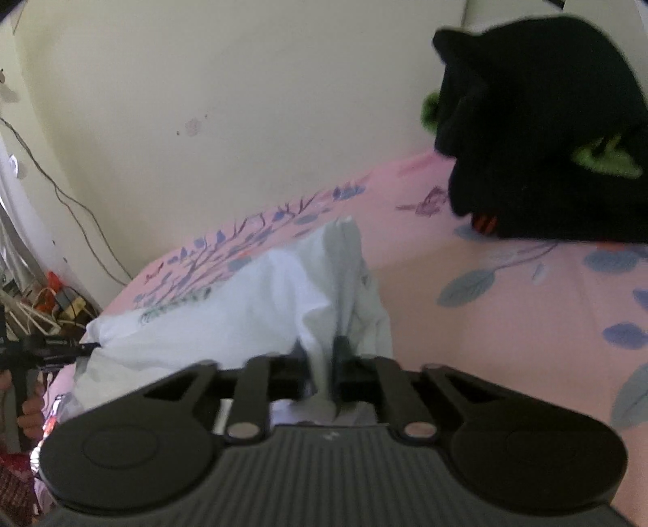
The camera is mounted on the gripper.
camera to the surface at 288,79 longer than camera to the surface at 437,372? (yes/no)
Yes.
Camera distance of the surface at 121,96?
~40.6 cm.
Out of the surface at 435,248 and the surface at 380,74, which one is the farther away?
The surface at 380,74.
